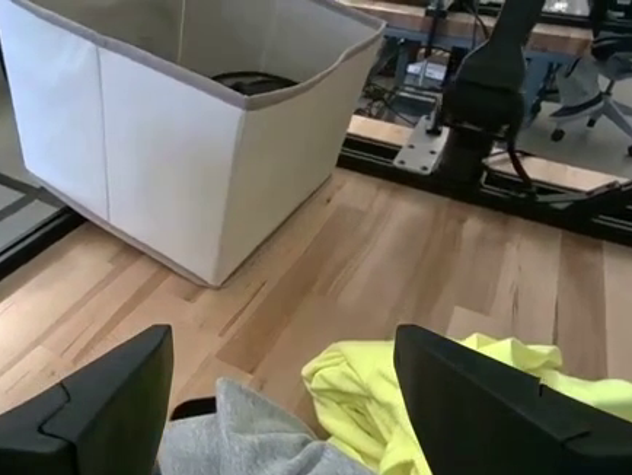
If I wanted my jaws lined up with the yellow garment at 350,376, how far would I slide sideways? Seen from the wrist camera, the yellow garment at 350,376 is offset from the fingertips by 6.1 centimeters to the right.
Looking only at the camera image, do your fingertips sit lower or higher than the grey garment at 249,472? In the camera image, the fingertips appear higher than the grey garment at 249,472.
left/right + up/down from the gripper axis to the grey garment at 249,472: In gripper coordinates, pointing the fingers straight at the grey garment at 249,472 calls for a shift of 1.0 centimeters to the left and 12.6 centimeters down.
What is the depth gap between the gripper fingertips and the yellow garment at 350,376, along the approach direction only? In the pointing direction, the distance still to close between the jaws and the yellow garment at 350,376 is 18.9 centimeters.
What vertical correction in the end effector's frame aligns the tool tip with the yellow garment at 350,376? For the arm to point straight at the yellow garment at 350,376, its up/down shift in the tool frame is 13.1 centimeters down.
